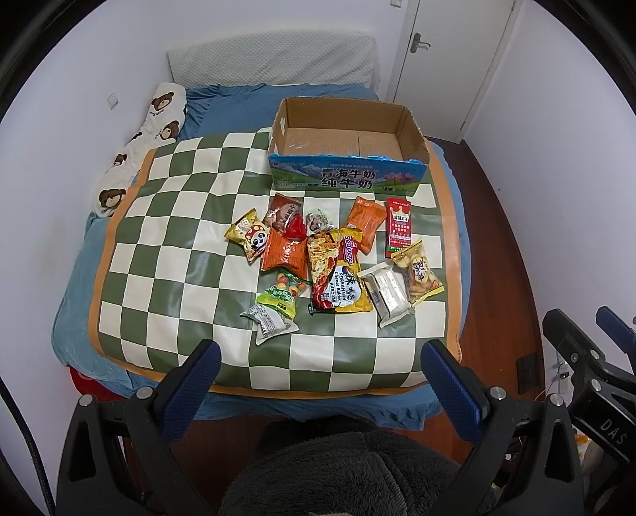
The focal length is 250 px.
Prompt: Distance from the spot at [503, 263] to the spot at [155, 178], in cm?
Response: 197 cm

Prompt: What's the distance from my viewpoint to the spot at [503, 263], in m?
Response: 1.40 m

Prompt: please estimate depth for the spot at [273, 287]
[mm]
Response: 432 mm

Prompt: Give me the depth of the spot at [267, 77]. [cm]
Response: 126 cm

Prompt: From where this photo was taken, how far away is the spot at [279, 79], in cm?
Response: 129 cm

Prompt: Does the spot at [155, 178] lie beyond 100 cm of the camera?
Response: no

